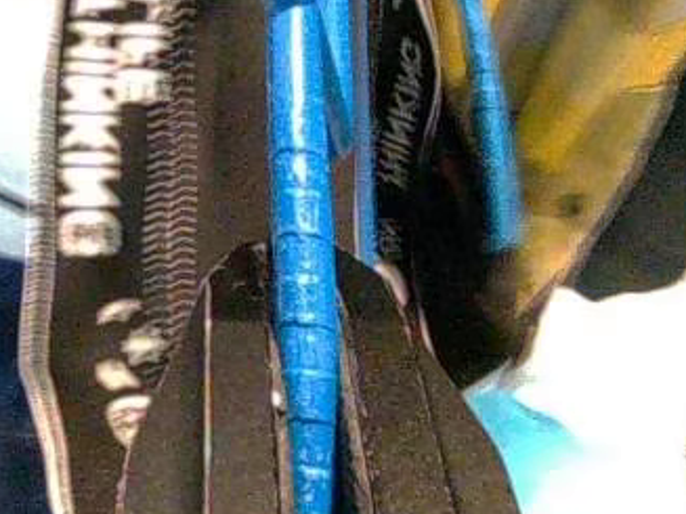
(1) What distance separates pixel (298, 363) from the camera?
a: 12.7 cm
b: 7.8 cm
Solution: b
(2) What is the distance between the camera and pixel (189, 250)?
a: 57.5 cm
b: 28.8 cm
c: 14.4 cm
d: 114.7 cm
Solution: c
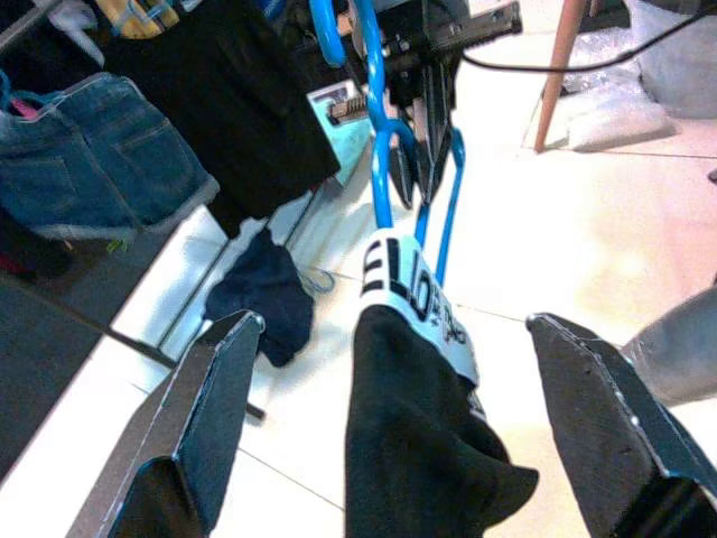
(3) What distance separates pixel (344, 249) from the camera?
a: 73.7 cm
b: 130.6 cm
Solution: b
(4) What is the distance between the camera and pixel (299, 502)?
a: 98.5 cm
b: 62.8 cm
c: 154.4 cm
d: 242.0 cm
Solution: a
